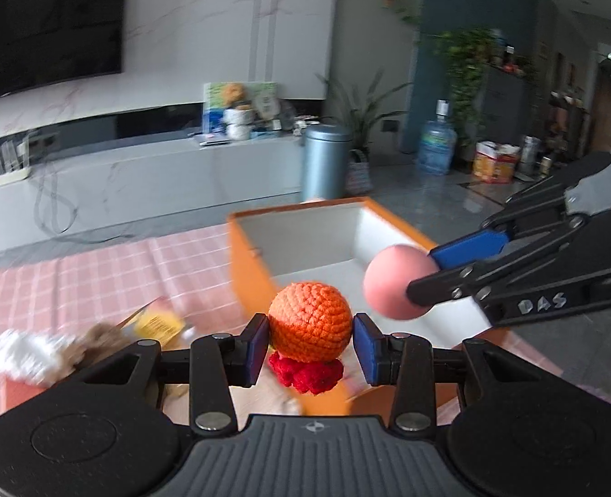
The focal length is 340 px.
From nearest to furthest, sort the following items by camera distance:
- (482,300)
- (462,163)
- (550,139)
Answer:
(482,300), (462,163), (550,139)

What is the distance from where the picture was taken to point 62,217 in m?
1.215

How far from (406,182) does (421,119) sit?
2.047 feet

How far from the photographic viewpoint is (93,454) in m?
0.044

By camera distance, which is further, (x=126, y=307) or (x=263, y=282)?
(x=126, y=307)

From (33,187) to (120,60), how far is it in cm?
66.3

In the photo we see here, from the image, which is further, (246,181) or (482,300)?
(246,181)

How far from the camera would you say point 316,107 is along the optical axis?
6.253ft

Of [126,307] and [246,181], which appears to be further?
[246,181]

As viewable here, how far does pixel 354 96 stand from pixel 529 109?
6.637ft

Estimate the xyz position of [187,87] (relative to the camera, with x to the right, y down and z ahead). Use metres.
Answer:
(-0.589, -0.790, 1.481)

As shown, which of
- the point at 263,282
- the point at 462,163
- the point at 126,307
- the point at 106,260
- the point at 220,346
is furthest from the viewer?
the point at 462,163

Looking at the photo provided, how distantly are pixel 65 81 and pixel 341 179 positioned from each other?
145.3 cm

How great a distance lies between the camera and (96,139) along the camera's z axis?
136.1 cm

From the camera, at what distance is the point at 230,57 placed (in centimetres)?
150.4

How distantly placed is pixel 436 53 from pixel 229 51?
1479mm

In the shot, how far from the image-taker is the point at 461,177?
2.413 m

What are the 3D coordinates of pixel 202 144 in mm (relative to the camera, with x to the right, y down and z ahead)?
(-485, -483, 1497)

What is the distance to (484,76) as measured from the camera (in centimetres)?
207.6

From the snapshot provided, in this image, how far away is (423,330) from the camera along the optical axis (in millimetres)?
409

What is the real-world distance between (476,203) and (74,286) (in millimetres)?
2157

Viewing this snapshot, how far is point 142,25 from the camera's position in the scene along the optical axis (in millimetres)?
1196

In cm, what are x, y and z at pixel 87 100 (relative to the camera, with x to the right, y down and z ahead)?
(-102.6, -68.1, 124.3)
